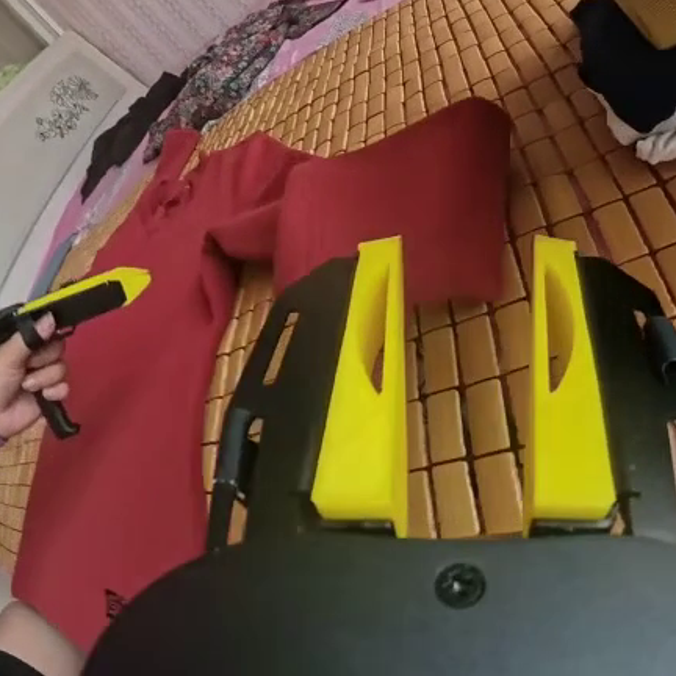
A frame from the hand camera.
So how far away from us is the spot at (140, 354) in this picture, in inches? Roughly 19.8 in
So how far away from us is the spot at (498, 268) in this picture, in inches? Roughly 9.3 in
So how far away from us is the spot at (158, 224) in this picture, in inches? Roughly 26.3 in
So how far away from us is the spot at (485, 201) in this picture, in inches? Roughly 9.6 in
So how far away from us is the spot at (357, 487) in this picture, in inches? Roughly 2.7 in
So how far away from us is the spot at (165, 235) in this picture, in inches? Roughly 24.7 in
